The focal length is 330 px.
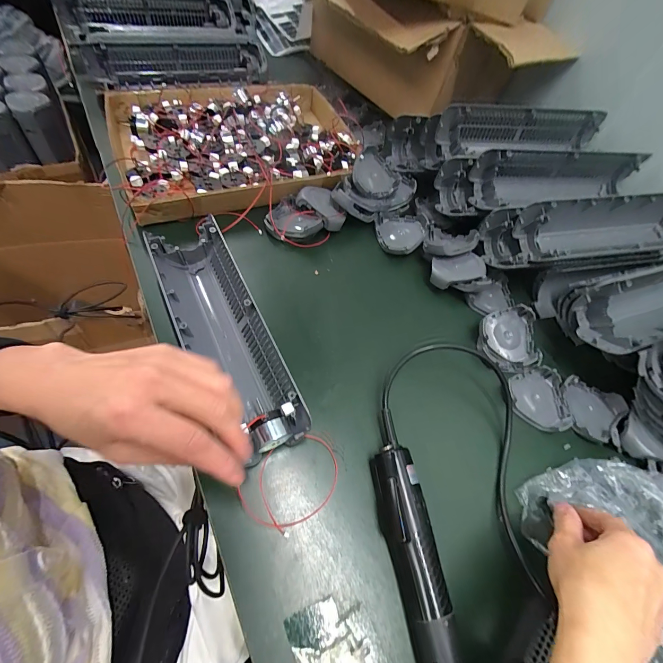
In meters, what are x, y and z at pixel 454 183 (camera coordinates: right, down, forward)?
(0.193, -0.233, 0.520)

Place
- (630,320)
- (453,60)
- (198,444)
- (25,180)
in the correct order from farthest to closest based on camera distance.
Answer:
(25,180), (453,60), (630,320), (198,444)

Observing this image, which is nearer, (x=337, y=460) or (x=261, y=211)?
(x=337, y=460)

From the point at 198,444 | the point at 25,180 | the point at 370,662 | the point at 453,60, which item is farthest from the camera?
the point at 25,180

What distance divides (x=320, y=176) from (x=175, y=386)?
15.97 inches

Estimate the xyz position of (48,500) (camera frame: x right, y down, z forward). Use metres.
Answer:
(-0.260, 0.156, 0.304)

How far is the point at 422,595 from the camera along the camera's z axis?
0.28 metres

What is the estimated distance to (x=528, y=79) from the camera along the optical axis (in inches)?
25.45

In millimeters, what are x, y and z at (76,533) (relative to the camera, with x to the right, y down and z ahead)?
(-222, 176, 288)

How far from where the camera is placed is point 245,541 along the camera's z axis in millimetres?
308

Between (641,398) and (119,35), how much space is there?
3.306 ft

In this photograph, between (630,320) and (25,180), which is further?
(25,180)

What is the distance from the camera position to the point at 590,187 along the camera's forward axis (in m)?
0.56

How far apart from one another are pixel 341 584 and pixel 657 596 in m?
0.23

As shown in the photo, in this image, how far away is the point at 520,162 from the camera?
1.624 ft

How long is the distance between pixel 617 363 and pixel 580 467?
195 millimetres

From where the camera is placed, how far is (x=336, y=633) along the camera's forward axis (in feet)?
0.92

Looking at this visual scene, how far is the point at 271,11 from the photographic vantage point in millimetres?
845

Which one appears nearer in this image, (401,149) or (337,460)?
(337,460)

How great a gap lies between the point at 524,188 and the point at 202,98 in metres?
0.57

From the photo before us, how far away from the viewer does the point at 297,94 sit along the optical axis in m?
0.63

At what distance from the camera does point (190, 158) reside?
0.51 m

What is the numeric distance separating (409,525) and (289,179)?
473 mm
